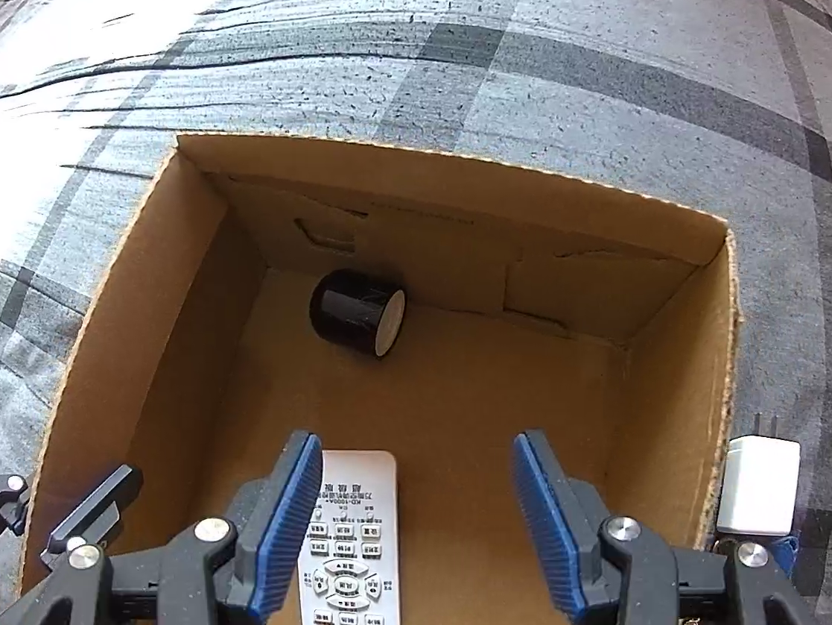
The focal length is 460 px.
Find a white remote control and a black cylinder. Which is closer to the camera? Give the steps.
White remote control: pixel (354, 581), depth: about 17.8 cm
Black cylinder: pixel (358, 312), depth: about 21.0 cm
Depths: 17.8 < 21.0
Answer: white remote control
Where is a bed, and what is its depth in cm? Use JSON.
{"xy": [578, 29], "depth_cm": 30.5}
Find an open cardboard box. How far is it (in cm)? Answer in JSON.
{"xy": [719, 342], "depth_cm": 11.5}
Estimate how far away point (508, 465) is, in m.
0.210
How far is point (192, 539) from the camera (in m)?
0.071
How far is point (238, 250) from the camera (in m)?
0.220
